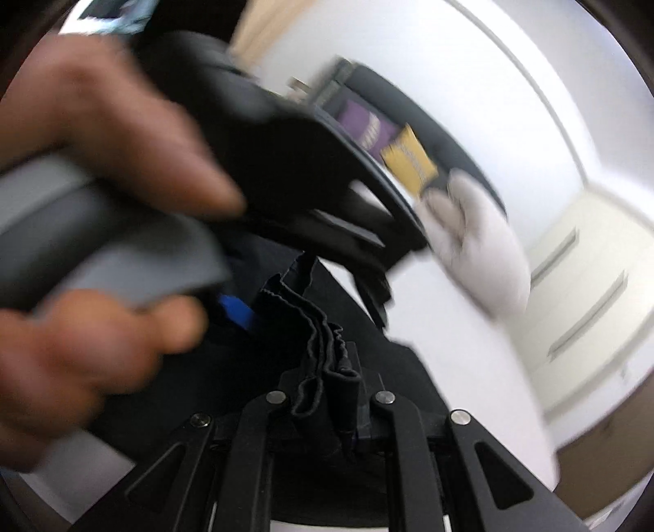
- Does the point at (469, 192) appear closer to the camera than the point at (394, 115) in this picture? True or false?
= true
- Which object lies further away from the lens, the point at (462, 228) or the point at (299, 87)?
= point at (299, 87)
- Give the depth of the point at (417, 345) relative to the camera. Measure in centimeters.
= 42.7
- How far away from the viewer does the point at (469, 205) sit, in centimeters?
= 100.8
- Could you estimate how far the point at (426, 94) is from the camera, in centimeters?
= 140.5
